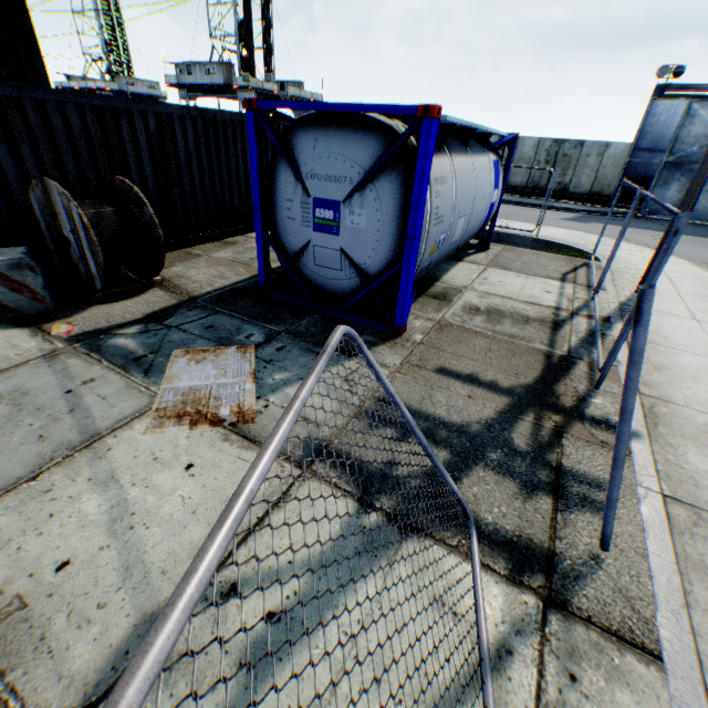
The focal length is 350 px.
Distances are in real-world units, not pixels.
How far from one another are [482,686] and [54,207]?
7544mm

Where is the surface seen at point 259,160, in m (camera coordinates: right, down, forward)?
(-1.51, -3.07, 5.63)

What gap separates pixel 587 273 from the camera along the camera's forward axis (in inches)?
365

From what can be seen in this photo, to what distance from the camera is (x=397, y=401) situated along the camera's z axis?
8.40 ft

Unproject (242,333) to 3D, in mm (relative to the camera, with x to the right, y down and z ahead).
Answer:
(-1684, -310, 5363)

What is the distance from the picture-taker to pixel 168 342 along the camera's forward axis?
5008 millimetres

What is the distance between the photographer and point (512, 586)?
2.51m

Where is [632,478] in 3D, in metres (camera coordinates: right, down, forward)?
(2.69, 1.21, 3.43)

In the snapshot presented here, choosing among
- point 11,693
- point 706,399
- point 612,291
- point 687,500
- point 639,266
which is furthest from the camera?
point 639,266

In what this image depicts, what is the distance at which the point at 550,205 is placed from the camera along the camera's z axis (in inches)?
826

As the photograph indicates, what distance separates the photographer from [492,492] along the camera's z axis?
3178 mm

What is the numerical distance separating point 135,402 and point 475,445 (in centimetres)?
369

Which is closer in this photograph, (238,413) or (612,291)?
(238,413)

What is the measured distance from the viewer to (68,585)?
233cm

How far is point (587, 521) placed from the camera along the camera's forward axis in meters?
2.99

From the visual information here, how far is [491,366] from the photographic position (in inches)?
197

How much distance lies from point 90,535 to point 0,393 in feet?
8.11

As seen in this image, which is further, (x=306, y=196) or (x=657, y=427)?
(x=306, y=196)

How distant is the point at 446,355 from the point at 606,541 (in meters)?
2.92

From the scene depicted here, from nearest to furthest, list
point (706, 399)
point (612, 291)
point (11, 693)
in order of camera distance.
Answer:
point (11, 693) < point (706, 399) < point (612, 291)

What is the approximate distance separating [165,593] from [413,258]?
4477 millimetres

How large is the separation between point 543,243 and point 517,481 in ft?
39.1

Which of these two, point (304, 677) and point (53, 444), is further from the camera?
point (53, 444)
